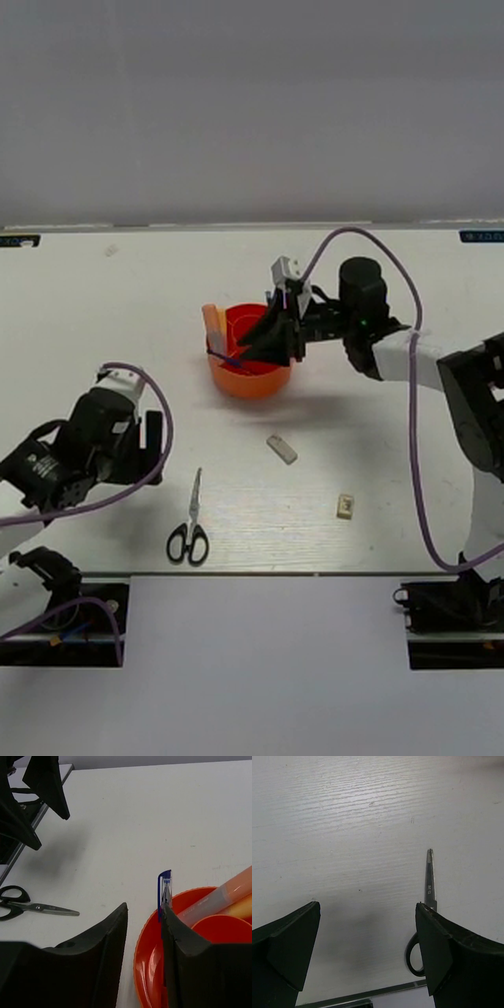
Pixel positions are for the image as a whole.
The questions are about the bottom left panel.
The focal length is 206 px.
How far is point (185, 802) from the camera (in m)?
0.46
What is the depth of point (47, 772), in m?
0.28
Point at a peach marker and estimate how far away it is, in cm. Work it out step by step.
Pixel: (231, 893)
Edge pixels: (221, 886), (232, 904)
Apparent size = √((232 - 221)² + (904 - 886)²) = 21 px
Actual size ≈ 2.0 cm
Distance = focal length · actual size / apparent size = 206 · 2.0 / 21 = 19.6 cm
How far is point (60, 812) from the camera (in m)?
0.31
